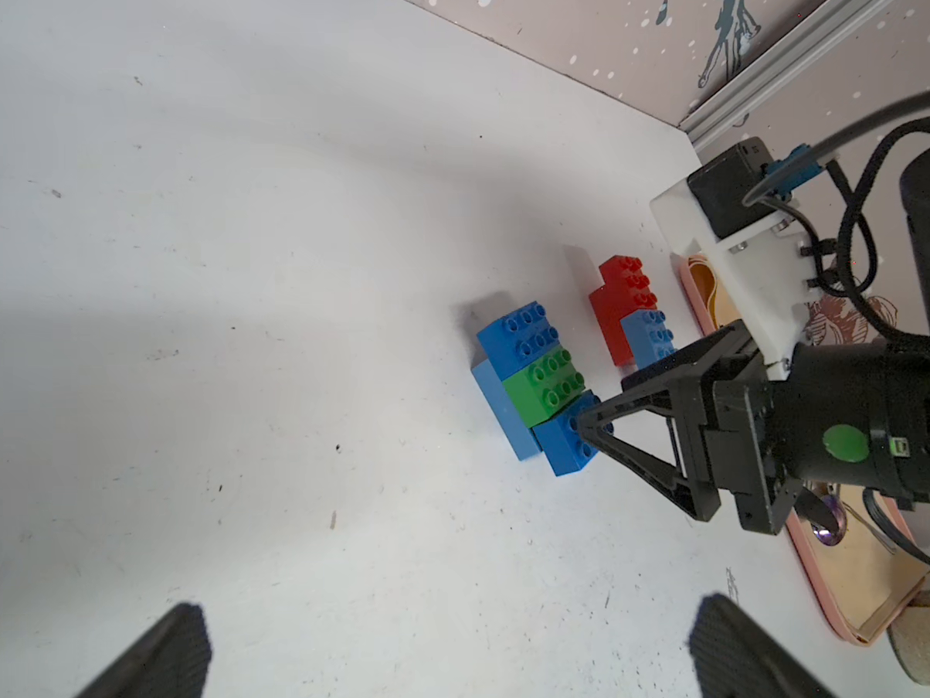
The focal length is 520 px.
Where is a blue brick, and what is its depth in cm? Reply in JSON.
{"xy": [517, 337], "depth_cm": 32.4}
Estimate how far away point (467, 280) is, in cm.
37.8
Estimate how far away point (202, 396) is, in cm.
23.9
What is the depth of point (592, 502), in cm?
35.6
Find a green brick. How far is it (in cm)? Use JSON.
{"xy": [548, 385], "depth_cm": 31.9}
